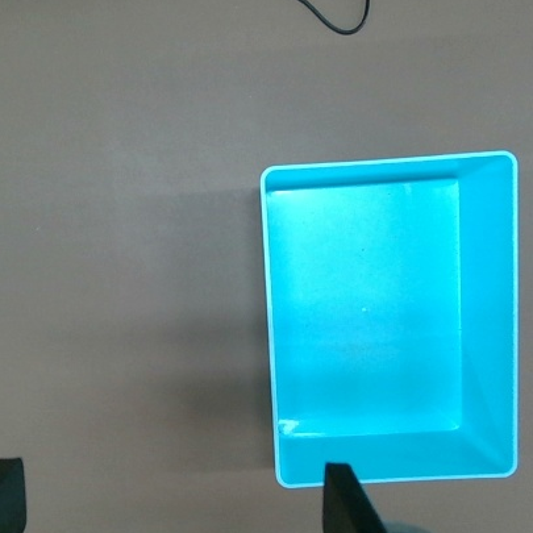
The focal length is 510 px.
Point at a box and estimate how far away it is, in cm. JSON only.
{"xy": [492, 313], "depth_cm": 52.5}
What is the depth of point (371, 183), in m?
0.576
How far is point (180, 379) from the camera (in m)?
0.610
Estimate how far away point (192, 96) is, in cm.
57.6
